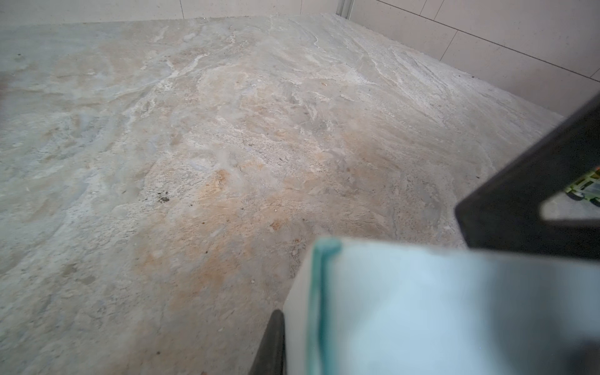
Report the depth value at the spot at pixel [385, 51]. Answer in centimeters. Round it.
Roughly 45 centimeters.

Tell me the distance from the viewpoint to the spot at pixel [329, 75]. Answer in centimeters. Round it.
It's roughly 33 centimeters from the lens.

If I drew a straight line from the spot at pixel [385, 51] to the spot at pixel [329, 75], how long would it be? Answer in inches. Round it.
I'd say 8 inches.

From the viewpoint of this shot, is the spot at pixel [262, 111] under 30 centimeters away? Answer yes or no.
yes

